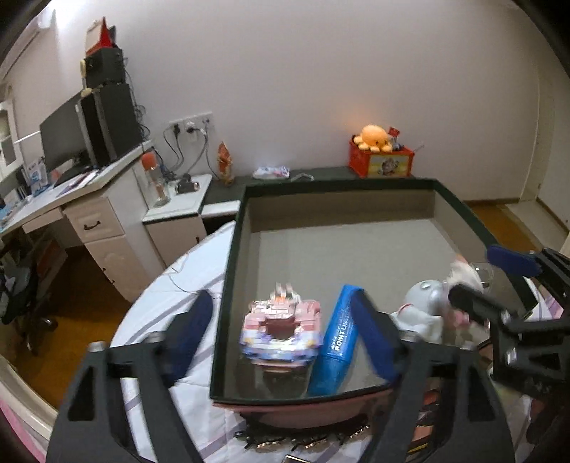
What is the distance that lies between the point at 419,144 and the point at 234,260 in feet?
4.941

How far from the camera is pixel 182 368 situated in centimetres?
6.5

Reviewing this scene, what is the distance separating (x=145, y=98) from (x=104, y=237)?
757 mm

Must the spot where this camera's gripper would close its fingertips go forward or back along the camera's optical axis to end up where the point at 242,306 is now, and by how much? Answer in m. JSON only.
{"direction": "forward", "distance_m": 0.050}

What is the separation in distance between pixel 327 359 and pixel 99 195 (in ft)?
2.918

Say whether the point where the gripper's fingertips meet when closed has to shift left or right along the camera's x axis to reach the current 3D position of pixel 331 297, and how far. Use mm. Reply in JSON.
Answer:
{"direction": "right", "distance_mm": 48}

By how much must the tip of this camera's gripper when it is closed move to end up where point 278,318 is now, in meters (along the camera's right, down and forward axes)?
(-0.001, 0.020, 0.006)

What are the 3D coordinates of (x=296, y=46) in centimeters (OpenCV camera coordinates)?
(8.3, -93.2, 79.0)

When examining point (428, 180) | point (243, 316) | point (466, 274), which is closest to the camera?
point (466, 274)

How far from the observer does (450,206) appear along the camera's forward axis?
231 mm

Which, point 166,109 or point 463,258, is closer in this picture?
point 463,258

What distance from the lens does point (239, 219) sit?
220 millimetres

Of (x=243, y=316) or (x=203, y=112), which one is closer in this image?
(x=243, y=316)

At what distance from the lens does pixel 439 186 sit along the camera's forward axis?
0.250 metres

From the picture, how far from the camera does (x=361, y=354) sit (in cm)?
14.7

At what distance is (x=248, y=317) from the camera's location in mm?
140

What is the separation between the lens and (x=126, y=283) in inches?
36.16

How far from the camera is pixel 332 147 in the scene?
116.2 cm

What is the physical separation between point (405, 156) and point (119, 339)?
4.220ft

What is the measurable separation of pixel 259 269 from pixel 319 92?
1.089m

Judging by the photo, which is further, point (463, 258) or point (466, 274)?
point (463, 258)

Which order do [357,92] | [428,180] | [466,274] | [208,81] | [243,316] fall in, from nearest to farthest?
1. [466,274]
2. [243,316]
3. [428,180]
4. [208,81]
5. [357,92]

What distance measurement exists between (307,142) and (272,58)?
50.8cm

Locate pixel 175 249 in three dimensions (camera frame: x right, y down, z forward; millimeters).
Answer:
(-520, 74, 1006)

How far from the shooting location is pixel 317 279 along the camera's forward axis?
0.215 meters

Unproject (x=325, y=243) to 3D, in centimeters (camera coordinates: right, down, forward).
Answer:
(5.3, 1.1, 25.4)

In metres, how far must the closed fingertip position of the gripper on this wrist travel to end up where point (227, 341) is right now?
0.050
